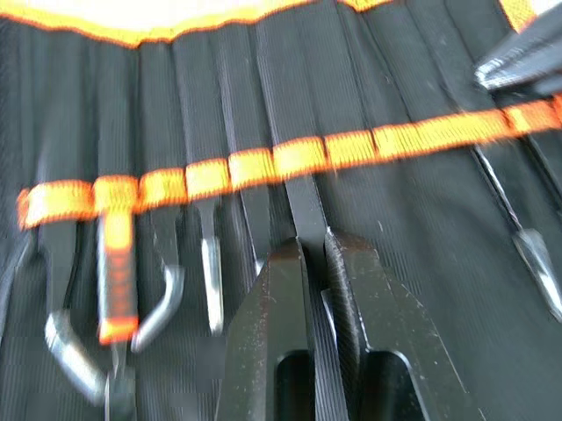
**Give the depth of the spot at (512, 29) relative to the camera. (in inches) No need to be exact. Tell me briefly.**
The spot at (512, 29) is at a depth of 5 inches.

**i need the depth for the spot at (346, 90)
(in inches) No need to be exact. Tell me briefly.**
The camera is separated from the spot at (346, 90) by 4 inches.

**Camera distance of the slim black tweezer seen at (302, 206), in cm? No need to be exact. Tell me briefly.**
Along the camera's viewing axis, the slim black tweezer seen at (302, 206) is 10 centimetres out.

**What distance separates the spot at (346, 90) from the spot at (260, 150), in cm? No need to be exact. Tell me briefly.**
The real-world distance between the spot at (346, 90) and the spot at (260, 150) is approximately 3 centimetres.

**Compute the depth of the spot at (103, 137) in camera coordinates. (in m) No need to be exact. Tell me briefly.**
From the viewpoint of this photo, the spot at (103, 137) is 0.11 metres away.

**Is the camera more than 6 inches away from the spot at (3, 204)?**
no

